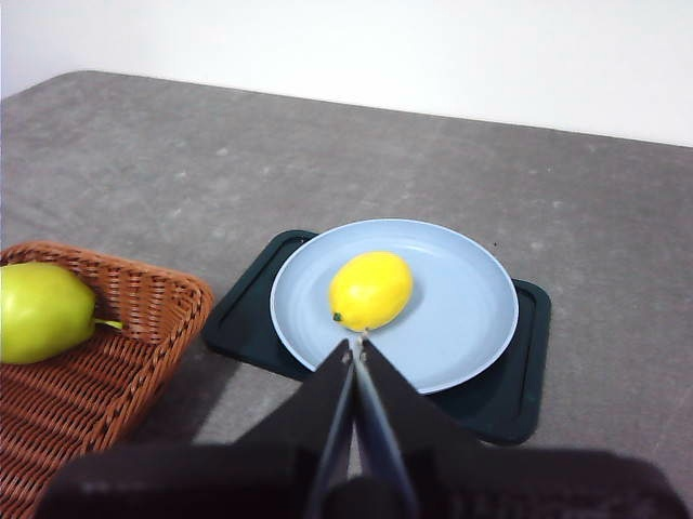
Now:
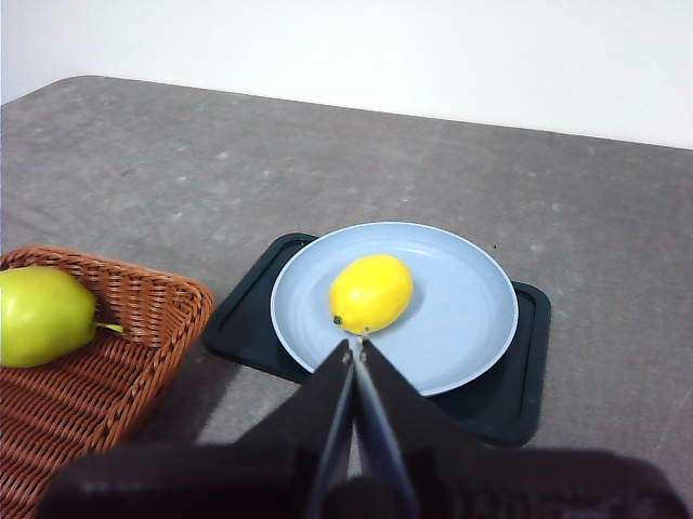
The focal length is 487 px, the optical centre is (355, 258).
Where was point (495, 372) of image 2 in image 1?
[494, 370]
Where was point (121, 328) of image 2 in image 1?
[121, 324]
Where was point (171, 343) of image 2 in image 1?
[170, 340]
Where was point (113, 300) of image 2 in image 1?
[112, 296]
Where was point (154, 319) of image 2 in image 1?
[153, 316]
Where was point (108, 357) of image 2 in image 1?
[108, 353]
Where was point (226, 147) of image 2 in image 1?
[226, 143]
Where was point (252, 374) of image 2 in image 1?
[252, 371]
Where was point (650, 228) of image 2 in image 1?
[650, 226]
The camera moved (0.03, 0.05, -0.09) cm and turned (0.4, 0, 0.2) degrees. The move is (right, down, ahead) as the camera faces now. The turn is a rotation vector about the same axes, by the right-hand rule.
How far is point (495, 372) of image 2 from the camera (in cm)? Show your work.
Match in image 1: (494, 370)
Lens distortion: small
Corrected for the turn = (494, 370) rotated by (-0.4, 0, -0.2) degrees = (495, 373)
Disparity in y = 373 - 372 = 1 px, too small to triangulate
Estimated depth ≈ 36.5 cm
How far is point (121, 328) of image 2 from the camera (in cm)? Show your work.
Match in image 1: (121, 324)
Lens distortion: small
Corrected for the turn = (121, 324) rotated by (-0.4, 0, -0.2) degrees = (121, 328)
Disparity in x = 121 - 121 = 0 px, too small to triangulate
Estimated depth ≈ 38.3 cm
